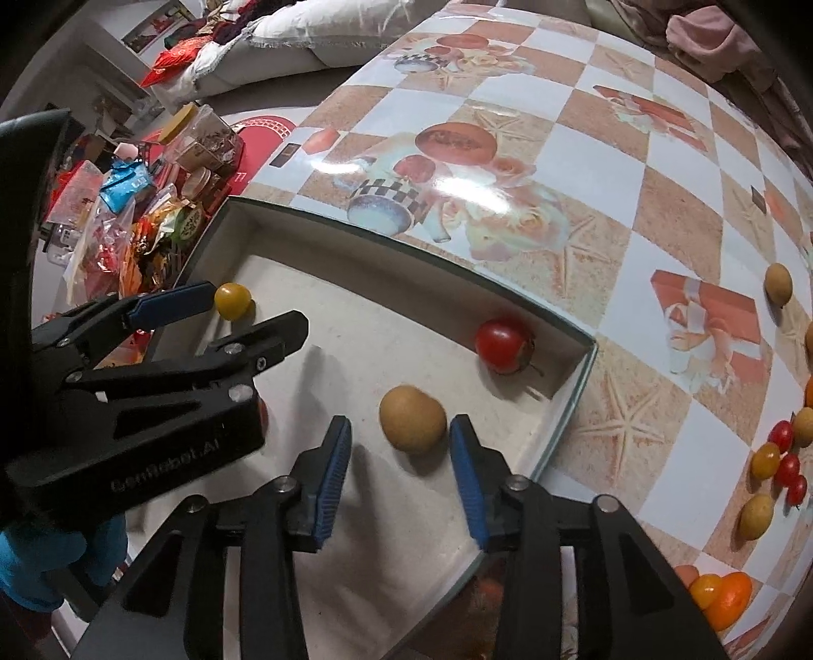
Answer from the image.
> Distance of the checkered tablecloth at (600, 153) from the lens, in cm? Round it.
It's roughly 14 centimeters from the lens.
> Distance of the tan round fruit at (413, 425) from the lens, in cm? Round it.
It's roughly 11 centimeters from the lens.
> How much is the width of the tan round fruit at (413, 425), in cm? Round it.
Close to 3 centimeters.
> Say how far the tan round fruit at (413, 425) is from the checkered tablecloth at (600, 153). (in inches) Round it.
That's roughly 8 inches.
